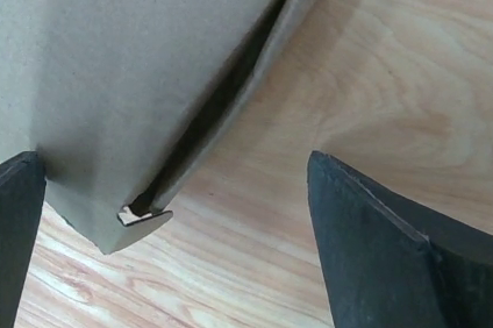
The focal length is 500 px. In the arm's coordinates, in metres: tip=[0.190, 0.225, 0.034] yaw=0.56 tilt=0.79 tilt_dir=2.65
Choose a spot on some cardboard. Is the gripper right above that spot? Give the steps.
Cardboard: pixel (88, 13)
Going straight down, the gripper lands at: (155, 166)
Gap right in the image ≈ -0.013 m
Gap up in the image ≈ 0.046 m
Image right, in the arm's axes = (cos(yaw), sin(yaw)) = (cos(0.56), sin(0.56)) = (0.847, 0.531)
Image up, in the arm's axes = (-sin(yaw), cos(yaw)) = (-0.531, 0.847)
Move = gap right × image right + gap up × image up = -0.013 × (0.847, 0.531) + 0.046 × (-0.531, 0.847) = (-0.035, 0.032) m
Goal = tip + move = (0.190, 0.225) + (-0.035, 0.032) = (0.155, 0.257) m
Length of the move = √((-0.035)² + 0.032²) = 0.047 m
Lined up (within 0.02 m)? 0.047 ≥ 0.02, so no
